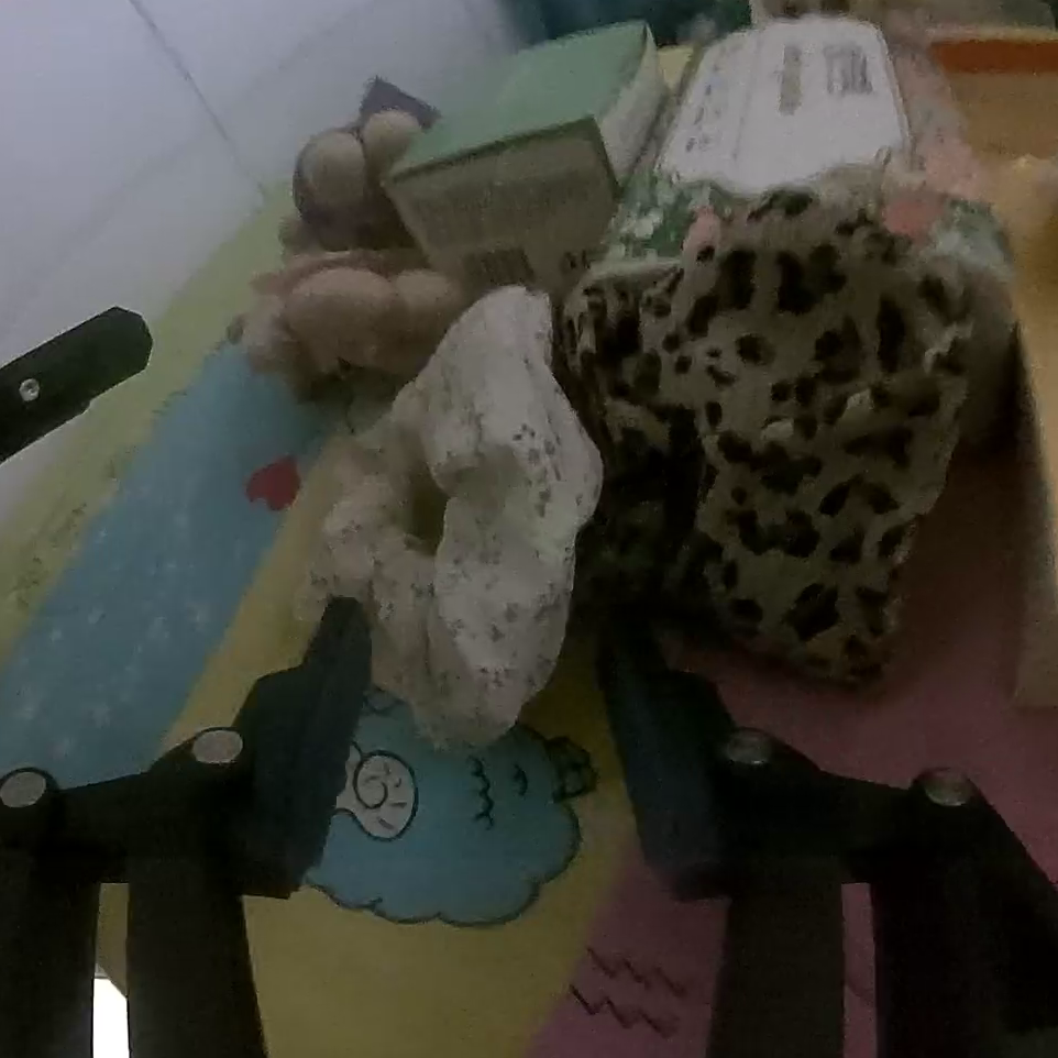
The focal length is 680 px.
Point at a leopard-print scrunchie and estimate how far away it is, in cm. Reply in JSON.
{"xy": [778, 426], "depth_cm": 8.8}
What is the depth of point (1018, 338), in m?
0.092
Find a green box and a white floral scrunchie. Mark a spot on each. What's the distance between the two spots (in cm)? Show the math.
Green box: pixel (536, 151), depth ≈ 15.6 cm
White floral scrunchie: pixel (482, 503), depth ≈ 11.6 cm
Difference in the image plane ≈ 8.3 cm
Depth difference = 15.6 - 11.6 = 4.0 cm
Distance = √(difference in the image plane² + depth difference²) = √(8.3² + 4.0²) = 9.2 cm
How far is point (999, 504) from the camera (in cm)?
10.9
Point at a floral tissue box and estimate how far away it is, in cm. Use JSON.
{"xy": [789, 118], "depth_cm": 12.6}
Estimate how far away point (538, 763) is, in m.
0.122
